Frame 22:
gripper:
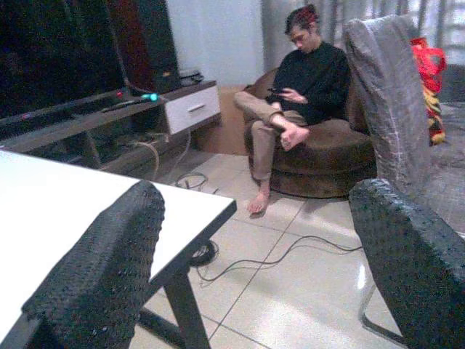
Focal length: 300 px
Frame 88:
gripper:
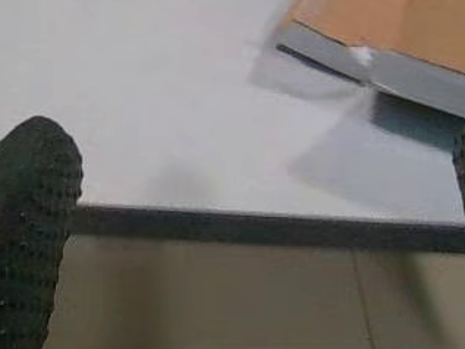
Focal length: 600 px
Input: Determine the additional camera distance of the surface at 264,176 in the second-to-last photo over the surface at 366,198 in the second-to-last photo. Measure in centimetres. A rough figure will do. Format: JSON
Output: {"answer_cm": 138}
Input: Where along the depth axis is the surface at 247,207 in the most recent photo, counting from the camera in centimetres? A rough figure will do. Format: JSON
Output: {"answer_cm": 21}
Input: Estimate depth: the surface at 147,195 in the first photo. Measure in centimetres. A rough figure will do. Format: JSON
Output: {"answer_cm": 9}
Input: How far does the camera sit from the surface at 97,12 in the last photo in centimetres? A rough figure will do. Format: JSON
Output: {"answer_cm": 29}
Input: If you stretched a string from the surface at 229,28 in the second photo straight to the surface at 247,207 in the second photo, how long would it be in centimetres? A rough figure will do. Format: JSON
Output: {"answer_cm": 12}
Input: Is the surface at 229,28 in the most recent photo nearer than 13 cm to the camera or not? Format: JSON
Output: {"answer": false}
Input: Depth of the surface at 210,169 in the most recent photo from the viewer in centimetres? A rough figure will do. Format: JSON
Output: {"answer_cm": 22}
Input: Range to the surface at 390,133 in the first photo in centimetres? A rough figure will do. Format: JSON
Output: {"answer_cm": 65}
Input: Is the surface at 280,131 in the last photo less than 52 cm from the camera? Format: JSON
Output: {"answer": true}
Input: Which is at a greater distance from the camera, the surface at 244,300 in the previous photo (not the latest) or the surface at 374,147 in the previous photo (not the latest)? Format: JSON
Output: {"answer": "surface at 244,300 in the previous photo (not the latest)"}
